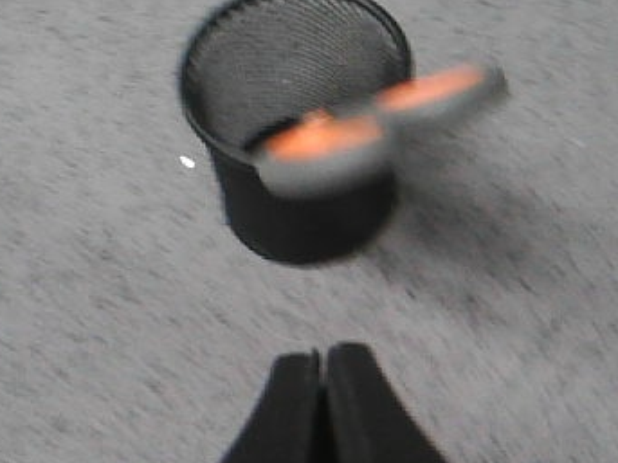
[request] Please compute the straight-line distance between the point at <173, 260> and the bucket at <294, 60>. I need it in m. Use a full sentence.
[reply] From the point at <173, 260> to the bucket at <294, 60> it is 0.107 m.
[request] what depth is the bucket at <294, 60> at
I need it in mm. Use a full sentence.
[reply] The z-distance from the camera to the bucket at <294, 60> is 379 mm.
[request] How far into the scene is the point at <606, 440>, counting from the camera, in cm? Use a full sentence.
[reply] The z-distance from the camera to the point at <606, 440> is 36.0 cm.
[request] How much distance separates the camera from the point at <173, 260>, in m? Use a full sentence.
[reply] The point at <173, 260> sits 0.407 m from the camera.
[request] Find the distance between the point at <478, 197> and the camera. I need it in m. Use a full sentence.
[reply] The point at <478, 197> lies at roughly 0.413 m from the camera.
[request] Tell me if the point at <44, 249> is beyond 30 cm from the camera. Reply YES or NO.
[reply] YES
